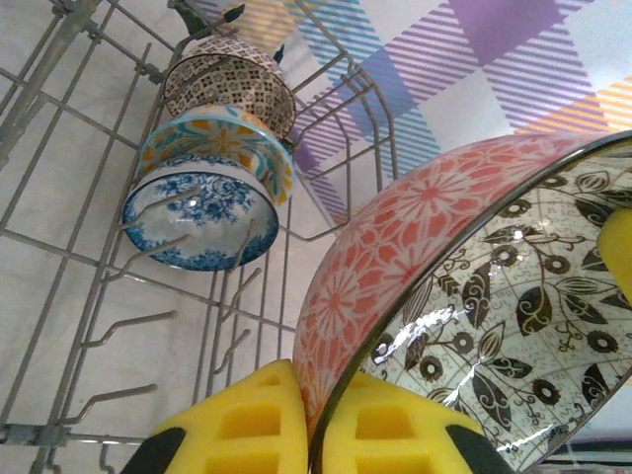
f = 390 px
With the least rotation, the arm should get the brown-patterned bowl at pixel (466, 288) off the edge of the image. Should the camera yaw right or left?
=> left
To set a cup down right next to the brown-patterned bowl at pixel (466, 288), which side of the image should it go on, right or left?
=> right
